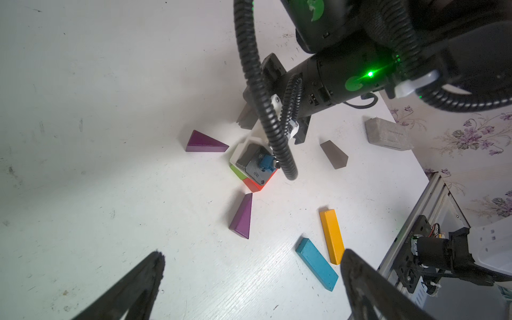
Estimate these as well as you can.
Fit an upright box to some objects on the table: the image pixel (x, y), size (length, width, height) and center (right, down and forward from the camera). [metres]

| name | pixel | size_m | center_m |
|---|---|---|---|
| purple triangular block | [198, 141] | [0.060, 0.024, 0.030] | [-0.078, -0.024, 0.285] |

